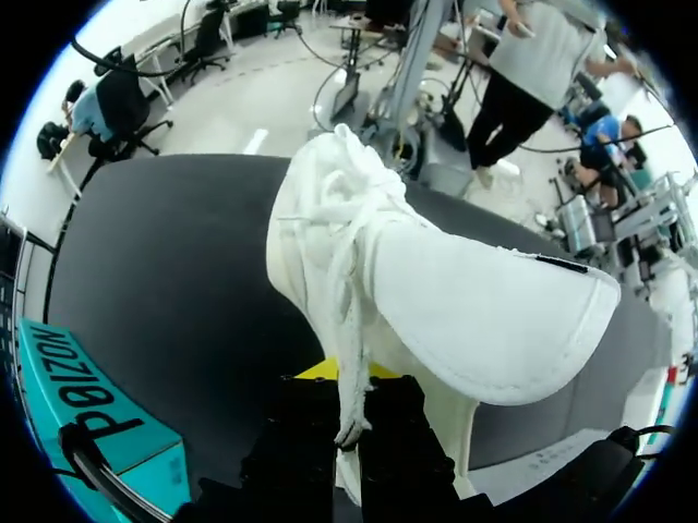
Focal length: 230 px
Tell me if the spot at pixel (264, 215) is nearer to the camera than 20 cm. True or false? False.
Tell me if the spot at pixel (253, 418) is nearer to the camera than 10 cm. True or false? False.
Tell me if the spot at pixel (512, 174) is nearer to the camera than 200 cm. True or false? True.
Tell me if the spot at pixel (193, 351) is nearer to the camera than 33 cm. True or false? True.
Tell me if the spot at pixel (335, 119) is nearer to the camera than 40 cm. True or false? False.
